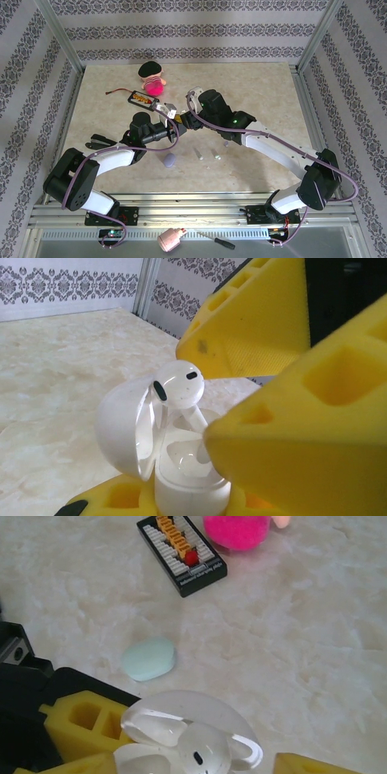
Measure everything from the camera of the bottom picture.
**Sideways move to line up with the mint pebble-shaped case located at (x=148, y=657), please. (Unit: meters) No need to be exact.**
left 0.05 meters

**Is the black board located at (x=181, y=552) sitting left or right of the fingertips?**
left

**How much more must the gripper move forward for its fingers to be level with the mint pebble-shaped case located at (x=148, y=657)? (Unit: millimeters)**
231 millimeters

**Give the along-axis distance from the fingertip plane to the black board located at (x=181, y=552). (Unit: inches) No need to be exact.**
14 inches

